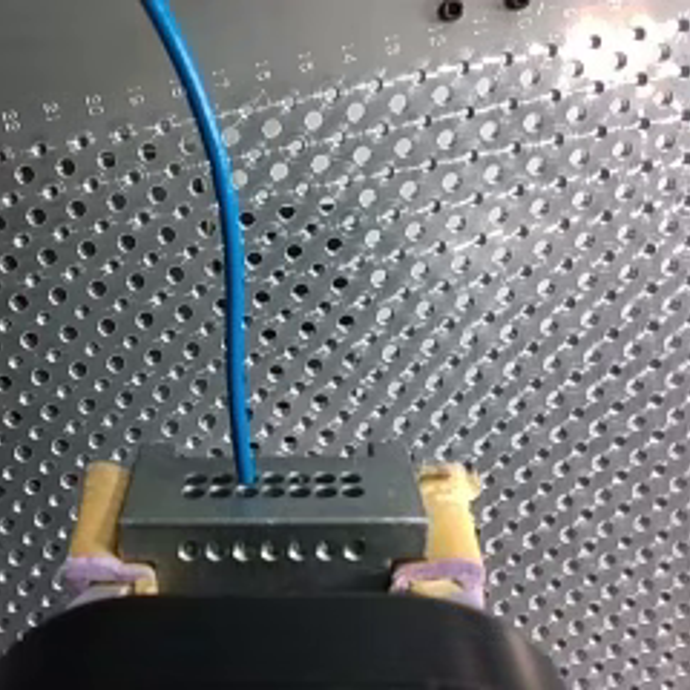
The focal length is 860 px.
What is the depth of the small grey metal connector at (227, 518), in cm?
11.1
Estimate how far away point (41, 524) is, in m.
0.474
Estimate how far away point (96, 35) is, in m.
0.394
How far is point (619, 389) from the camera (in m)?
0.448
